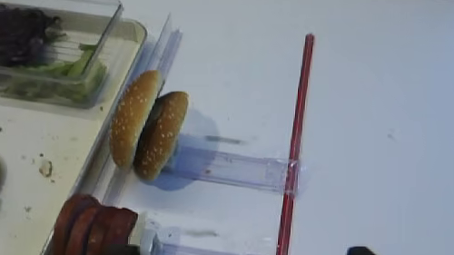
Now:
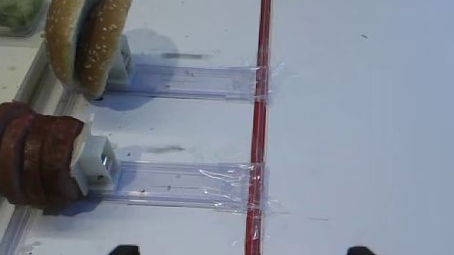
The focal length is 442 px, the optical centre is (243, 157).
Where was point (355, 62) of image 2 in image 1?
[377, 161]
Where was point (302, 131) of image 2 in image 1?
[324, 228]
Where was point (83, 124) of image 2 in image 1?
[137, 216]
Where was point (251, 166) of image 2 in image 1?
out of view
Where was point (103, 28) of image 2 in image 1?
[162, 135]
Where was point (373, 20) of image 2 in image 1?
[398, 119]
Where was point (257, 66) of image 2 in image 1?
[289, 160]
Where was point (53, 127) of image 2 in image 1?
[113, 222]
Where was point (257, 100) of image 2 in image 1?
[286, 193]
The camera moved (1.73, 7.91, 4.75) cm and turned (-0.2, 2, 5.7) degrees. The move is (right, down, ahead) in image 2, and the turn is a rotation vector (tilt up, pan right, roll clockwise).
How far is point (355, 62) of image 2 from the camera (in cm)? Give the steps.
Same point in image 1: (377, 161)
Lens distortion: small
With the camera's turn undone = (377, 161) rotated by (0.2, -2, -5.7) degrees = (360, 147)
Disparity in y = 147 - 62 = 85 px
Pixels from centre = 147 - 157 = -10 px
Depth = (focal length * move down - pixels from centre * move ahead) / disparity = (442 * 7.91 - (-10) * 4.75) / 85 = (3496.22 - (-47.5)) / 85 = 3543.72 / 85 = 41.7 cm
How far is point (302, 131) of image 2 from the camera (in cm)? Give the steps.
Same point in image 1: (324, 228)
Lens distortion: small
With the camera's turn undone = (324, 228) rotated by (0.2, -2, -5.7) degrees = (315, 218)
Disparity in y = 218 - 131 = 87 px
Pixels from centre = 218 - 157 = 61 px
Depth = (focal length * move down - pixels from centre * move ahead) / disparity = (442 * 7.91 - 61 * 4.75) / 87 = (3496.22 - 289.75) / 87 = 3206.47 / 87 = 36.9 cm
